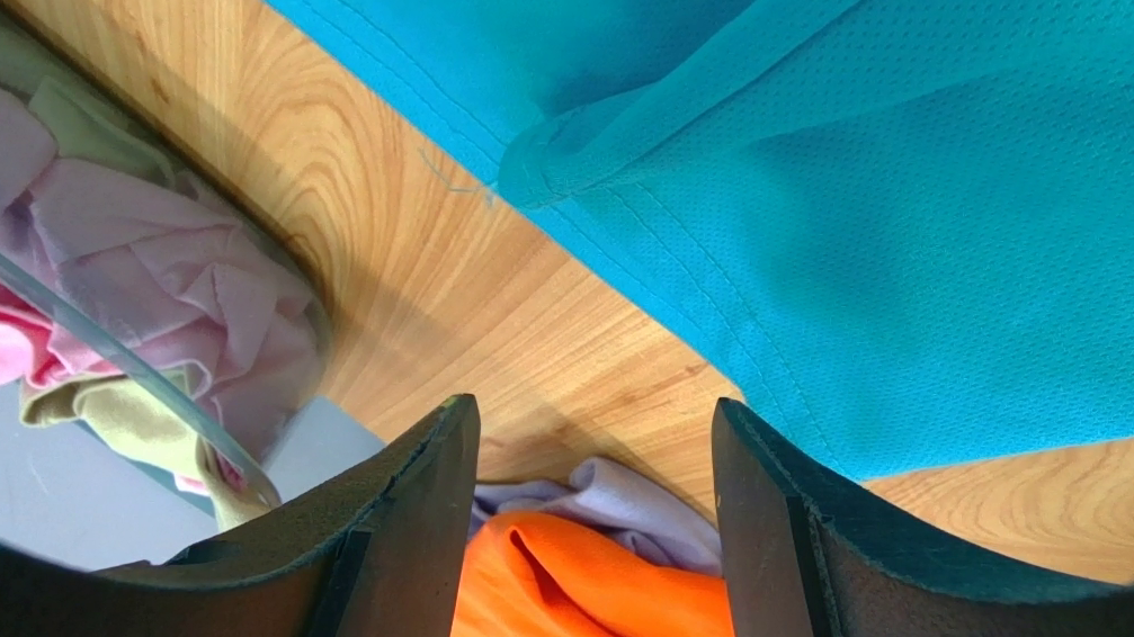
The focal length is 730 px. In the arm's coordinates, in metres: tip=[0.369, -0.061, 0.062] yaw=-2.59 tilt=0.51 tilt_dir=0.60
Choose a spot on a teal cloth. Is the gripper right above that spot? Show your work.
Teal cloth: pixel (907, 136)
Spot straight below the gripper: (689, 275)
Offset right in the image ≈ 0.034 m
Offset up in the image ≈ 0.051 m
Image right, in the arm's axes = (cos(yaw), sin(yaw)) = (cos(-2.59), sin(-2.59)) = (-0.852, -0.524)
Image up, in the arm's axes = (-sin(yaw), cos(yaw)) = (0.524, -0.852)
Move = offset right × image right + offset up × image up = 0.034 × (-0.852, -0.524) + 0.051 × (0.524, -0.852) = (-0.002, -0.061) m
New position = tip + move = (0.369, -0.061) + (-0.002, -0.061) = (0.367, -0.122) m
Length of the move = √((-0.002)² + (-0.061)²) = 0.061 m
Lined up (within 0.02 m)? 0.061 ≥ 0.02, so no
